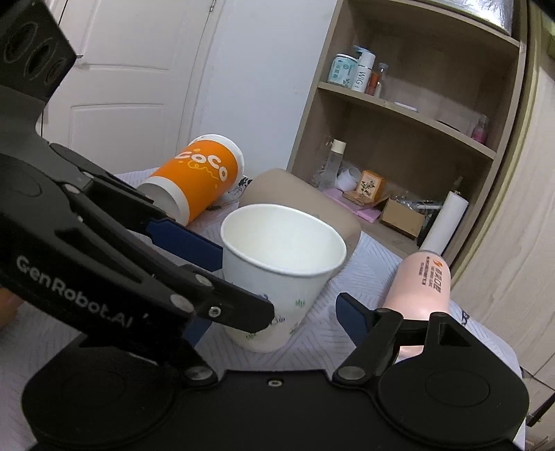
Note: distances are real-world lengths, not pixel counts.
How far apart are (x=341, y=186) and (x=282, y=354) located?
70.5 cm

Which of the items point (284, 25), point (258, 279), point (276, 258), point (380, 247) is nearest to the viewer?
point (258, 279)

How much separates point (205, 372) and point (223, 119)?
137.9 centimetres

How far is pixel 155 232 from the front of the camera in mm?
144

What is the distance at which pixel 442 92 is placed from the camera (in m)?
0.58

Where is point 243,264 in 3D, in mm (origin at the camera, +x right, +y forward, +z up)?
(-14, 121, -11)

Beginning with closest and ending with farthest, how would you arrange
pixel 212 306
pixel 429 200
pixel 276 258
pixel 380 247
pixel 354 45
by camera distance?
pixel 212 306 → pixel 276 258 → pixel 380 247 → pixel 354 45 → pixel 429 200

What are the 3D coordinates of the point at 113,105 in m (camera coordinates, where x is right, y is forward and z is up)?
(-0.738, 0.903, 0.627)

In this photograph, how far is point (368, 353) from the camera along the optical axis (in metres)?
0.07

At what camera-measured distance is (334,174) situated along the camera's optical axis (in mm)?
784

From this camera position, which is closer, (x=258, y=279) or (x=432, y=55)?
(x=258, y=279)

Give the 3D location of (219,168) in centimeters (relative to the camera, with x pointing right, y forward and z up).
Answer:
(-6.0, 27.1, 7.9)

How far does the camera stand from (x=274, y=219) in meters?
0.16

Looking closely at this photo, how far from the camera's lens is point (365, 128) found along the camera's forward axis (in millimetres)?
776

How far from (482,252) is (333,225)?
1.370ft

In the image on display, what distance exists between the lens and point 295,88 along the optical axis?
966mm

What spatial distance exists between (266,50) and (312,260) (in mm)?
1222

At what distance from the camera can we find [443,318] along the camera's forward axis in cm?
8.0

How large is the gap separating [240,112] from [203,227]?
1095 millimetres

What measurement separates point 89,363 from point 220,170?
0.814 ft

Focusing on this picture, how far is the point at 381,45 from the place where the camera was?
635 mm

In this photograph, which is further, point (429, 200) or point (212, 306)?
point (429, 200)

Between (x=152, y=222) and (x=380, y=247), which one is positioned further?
(x=380, y=247)
